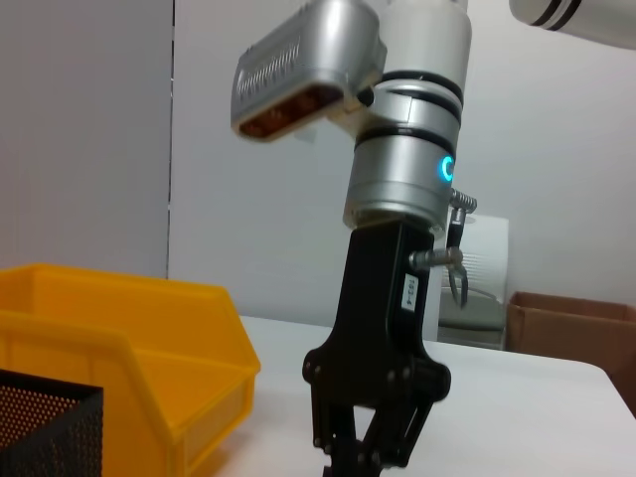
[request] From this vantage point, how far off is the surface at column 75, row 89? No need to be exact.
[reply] ~26 in
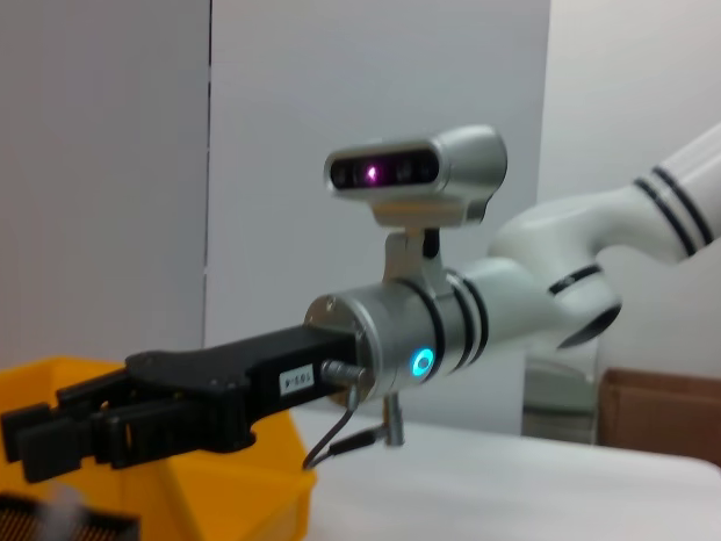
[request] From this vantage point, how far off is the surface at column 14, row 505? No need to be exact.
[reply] ~12 in
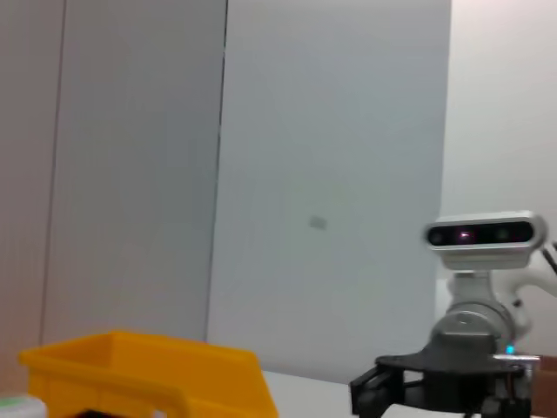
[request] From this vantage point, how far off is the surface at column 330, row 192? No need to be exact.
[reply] ~36 in
